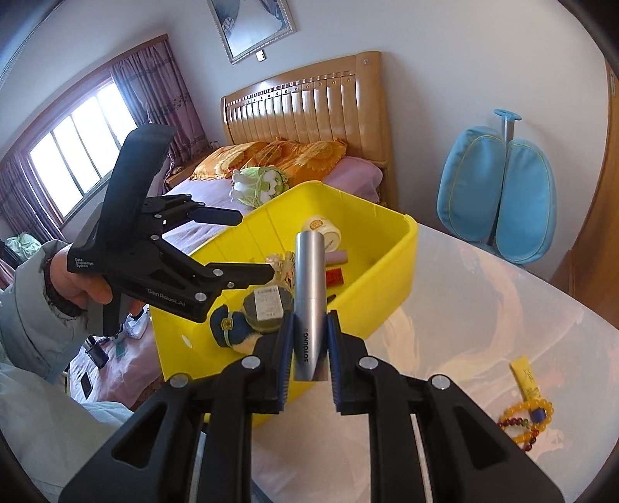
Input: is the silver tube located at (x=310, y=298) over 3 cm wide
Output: no
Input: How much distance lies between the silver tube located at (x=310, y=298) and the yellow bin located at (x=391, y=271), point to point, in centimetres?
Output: My estimate is 15.1 cm.
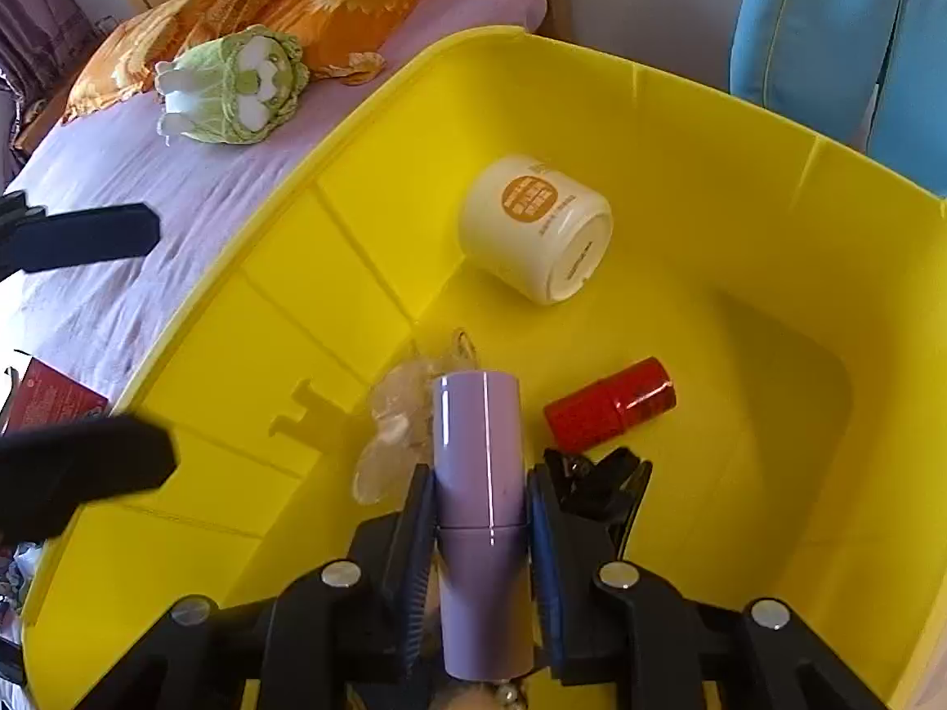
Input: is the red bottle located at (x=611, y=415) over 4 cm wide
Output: no
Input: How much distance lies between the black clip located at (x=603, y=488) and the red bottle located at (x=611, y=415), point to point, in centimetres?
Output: My estimate is 3.4 cm.
